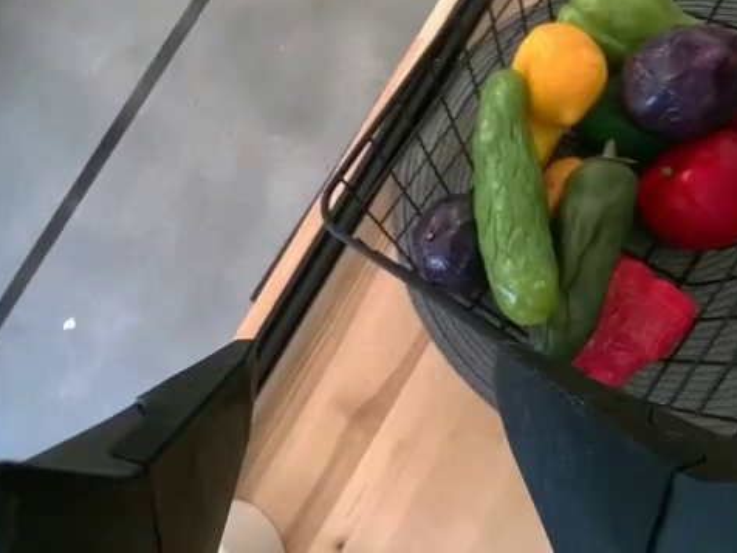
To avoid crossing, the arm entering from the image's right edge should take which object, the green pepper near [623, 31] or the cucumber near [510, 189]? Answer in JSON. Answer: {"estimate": "the green pepper"}
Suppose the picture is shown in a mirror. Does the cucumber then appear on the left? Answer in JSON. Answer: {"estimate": "yes"}
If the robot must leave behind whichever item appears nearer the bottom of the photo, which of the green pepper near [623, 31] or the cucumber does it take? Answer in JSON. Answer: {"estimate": "the green pepper"}
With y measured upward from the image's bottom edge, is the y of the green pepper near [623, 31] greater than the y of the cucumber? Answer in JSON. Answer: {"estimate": "yes"}
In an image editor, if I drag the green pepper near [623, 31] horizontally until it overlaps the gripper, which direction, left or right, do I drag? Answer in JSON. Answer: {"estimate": "left"}
